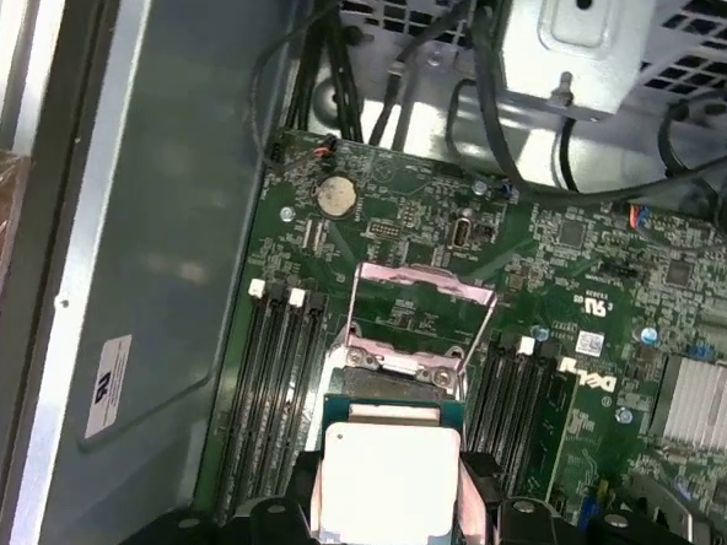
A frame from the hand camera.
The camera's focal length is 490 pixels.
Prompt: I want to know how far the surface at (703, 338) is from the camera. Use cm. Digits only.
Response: 25.1

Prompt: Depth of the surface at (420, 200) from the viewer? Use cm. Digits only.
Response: 25.6

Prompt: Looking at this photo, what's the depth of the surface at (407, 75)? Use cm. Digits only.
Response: 27.0

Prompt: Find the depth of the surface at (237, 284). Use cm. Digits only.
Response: 25.8

